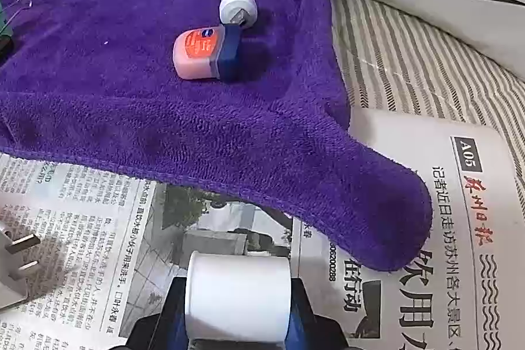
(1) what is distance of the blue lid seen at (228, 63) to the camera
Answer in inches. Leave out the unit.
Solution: 6.7
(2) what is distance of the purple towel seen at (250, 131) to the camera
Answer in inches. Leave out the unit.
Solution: 4.8
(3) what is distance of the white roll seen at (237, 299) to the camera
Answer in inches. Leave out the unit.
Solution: 4.0
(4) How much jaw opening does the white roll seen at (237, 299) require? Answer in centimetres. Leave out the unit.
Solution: 3.1
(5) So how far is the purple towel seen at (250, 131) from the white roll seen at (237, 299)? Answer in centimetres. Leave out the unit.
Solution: 5.7
